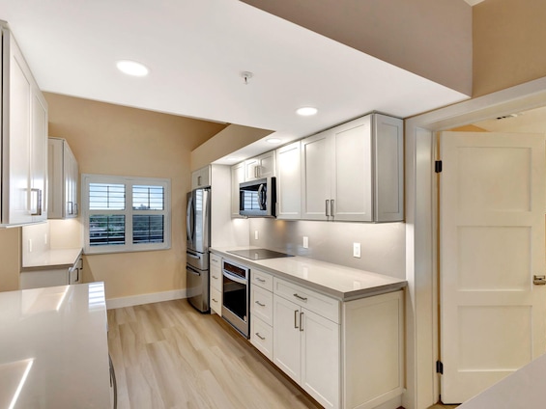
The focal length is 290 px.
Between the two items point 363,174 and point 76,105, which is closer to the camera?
point 363,174

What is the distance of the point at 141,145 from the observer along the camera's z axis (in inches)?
185

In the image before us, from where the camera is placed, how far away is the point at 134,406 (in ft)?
7.32

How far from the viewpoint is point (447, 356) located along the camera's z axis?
2165 millimetres

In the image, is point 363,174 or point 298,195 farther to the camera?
point 298,195

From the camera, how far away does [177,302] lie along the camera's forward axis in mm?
4720

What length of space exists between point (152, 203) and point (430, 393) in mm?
4370

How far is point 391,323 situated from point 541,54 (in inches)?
72.2

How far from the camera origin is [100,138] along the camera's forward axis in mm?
4428

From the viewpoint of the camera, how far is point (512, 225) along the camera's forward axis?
7.00 feet

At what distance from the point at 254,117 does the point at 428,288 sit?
6.02 ft

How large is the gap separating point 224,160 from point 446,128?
2693 mm

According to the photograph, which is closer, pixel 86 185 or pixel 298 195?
pixel 298 195

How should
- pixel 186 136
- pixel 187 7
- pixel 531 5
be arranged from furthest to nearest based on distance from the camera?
pixel 186 136 → pixel 531 5 → pixel 187 7

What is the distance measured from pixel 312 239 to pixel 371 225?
85 centimetres

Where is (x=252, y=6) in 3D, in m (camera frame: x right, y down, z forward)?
(-0.07, -0.67, 0.99)

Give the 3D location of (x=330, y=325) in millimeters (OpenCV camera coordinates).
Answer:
(394, 834, 1998)

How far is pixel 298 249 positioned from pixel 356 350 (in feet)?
5.17

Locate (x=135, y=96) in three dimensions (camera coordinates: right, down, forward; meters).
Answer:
(-0.83, -0.65, 1.77)

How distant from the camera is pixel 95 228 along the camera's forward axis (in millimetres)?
4390

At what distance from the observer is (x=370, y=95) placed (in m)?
1.78

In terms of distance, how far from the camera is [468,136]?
2.20 m

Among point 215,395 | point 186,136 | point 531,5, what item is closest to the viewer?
point 531,5
